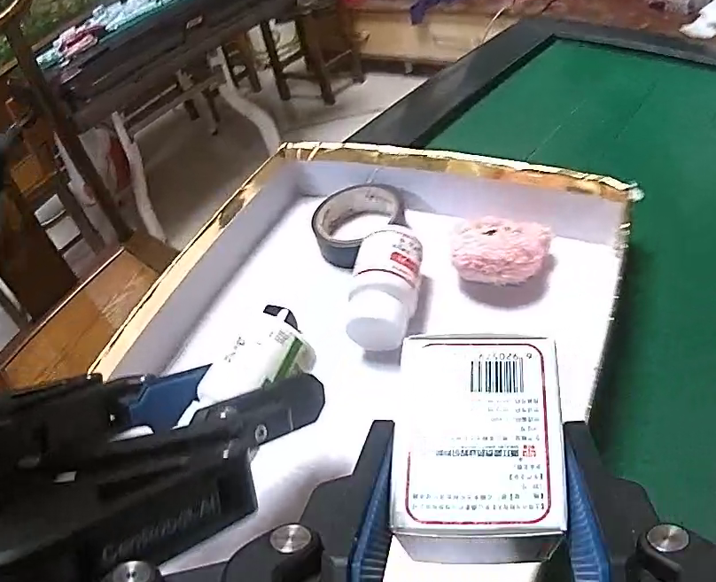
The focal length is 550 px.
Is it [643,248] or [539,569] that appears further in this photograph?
[643,248]

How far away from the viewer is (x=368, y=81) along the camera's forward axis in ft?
7.79

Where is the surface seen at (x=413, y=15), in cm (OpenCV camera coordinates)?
(18.1, -112.7, 203.5)

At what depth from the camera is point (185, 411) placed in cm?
19.0

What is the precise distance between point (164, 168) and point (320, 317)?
2199 mm

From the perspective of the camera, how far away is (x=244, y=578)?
2.83 inches

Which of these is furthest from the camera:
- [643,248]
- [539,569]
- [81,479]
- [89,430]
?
[643,248]

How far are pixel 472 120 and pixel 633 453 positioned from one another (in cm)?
31.1

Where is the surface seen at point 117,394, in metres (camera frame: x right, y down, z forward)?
(-0.090, 0.037, 0.185)

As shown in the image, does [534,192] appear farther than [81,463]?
Yes

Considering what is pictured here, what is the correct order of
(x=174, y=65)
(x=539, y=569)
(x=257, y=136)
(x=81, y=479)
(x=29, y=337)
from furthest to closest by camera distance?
1. (x=257, y=136)
2. (x=174, y=65)
3. (x=29, y=337)
4. (x=539, y=569)
5. (x=81, y=479)

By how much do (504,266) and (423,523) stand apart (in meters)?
0.18

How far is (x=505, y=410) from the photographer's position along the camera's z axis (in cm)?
10.8

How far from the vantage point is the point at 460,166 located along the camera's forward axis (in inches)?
12.24

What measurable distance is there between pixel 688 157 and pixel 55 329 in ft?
3.16

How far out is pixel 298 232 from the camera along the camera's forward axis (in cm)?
35.7

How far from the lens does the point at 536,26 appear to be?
21.51 inches

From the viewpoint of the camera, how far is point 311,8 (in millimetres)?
1891

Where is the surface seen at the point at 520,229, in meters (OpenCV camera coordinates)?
(0.083, -0.032, 0.272)

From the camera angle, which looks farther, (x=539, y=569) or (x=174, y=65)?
(x=174, y=65)

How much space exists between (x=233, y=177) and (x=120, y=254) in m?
1.10

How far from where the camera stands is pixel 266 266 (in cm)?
34.2

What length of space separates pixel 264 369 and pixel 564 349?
14.5cm
